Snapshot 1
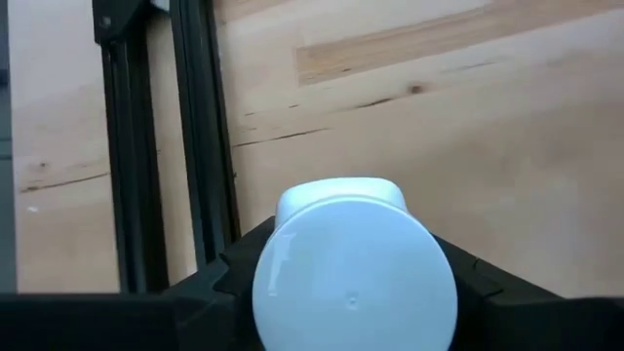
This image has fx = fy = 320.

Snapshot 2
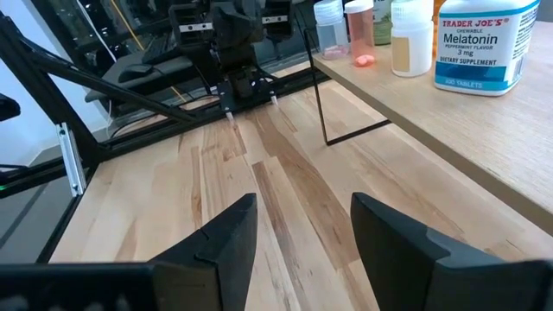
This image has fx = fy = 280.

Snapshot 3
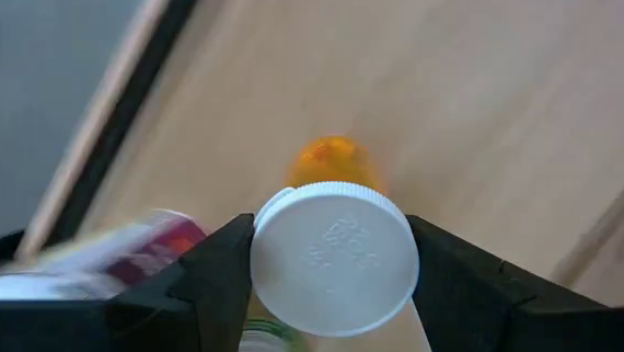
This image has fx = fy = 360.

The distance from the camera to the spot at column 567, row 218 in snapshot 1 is 152 millimeters.
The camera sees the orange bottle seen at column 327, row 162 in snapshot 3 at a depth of 161 millimeters.
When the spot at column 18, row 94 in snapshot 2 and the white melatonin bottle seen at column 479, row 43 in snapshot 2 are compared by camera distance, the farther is the spot at column 18, row 94 in snapshot 2.
